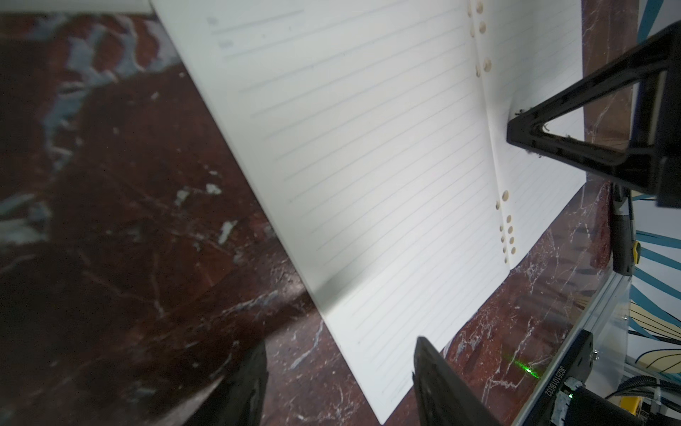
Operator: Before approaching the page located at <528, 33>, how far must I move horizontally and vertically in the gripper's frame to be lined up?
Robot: Shift 132 millimeters to the right and 117 millimeters up.
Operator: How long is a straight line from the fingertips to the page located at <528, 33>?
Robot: Something like 225 millimeters.
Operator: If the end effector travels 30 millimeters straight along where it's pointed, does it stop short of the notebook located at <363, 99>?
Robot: Yes
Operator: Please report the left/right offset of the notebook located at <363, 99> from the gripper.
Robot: It's 11 millimeters to the right.
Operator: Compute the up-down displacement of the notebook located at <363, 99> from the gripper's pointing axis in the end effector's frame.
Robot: Offset is 82 millimeters up.
